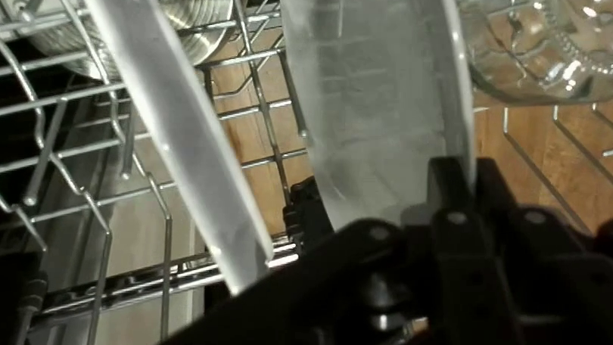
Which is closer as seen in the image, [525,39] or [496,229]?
[496,229]

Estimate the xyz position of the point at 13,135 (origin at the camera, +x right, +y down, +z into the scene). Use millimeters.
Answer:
(-178, -24, 361)

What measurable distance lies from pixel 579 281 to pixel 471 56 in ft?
0.457

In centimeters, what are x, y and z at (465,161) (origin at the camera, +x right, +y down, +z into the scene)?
(4.5, -0.3, 15.4)

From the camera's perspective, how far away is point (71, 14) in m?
0.294

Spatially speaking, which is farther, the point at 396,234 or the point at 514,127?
the point at 514,127

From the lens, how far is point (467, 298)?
0.300 ft

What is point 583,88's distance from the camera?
18.5 cm

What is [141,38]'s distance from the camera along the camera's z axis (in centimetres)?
15.4

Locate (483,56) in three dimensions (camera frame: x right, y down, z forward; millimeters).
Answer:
(69, -45, 207)

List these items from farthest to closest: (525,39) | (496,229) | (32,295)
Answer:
(32,295)
(525,39)
(496,229)

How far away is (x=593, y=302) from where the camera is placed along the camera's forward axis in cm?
8.8

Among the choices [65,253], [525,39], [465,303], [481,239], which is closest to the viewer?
[465,303]

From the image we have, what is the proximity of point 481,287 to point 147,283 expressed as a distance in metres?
0.313

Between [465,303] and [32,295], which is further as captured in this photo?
[32,295]

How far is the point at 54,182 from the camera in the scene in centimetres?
52.6

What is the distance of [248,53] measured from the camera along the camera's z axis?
1.075 ft

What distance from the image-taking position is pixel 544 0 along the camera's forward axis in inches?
6.81

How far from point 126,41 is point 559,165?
122.7cm

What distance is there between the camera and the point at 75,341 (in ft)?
1.366

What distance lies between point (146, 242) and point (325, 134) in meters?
0.421

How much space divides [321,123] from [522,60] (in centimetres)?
9.5
